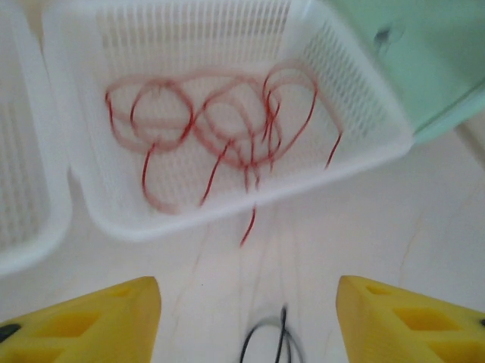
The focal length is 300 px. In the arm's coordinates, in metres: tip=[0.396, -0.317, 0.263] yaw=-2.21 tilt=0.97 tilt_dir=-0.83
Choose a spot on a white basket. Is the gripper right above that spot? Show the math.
White basket: at (364, 162)
Going straight down, the gripper lands at: (183, 326)
Error right in the picture ≈ 0.158 m
Error up in the picture ≈ 0.148 m
Picture right, in the arm's axes = (cos(yaw), sin(yaw)) = (cos(-2.21), sin(-2.21)) = (-0.597, -0.803)
Picture up, in the arm's axes = (-sin(yaw), cos(yaw)) = (0.803, -0.597)
Move = error right · picture right + error up · picture up = 0.158 · (-0.597, -0.803) + 0.148 · (0.803, -0.597) = (0.025, -0.215) m
Target = tip + move = (0.396, -0.317) + (0.025, -0.215) = (0.421, -0.532) m
Distance to move = √(0.025² + (-0.215)²) = 0.216 m
Lined up (within 0.02 m)? 0.216 ≥ 0.02, so no
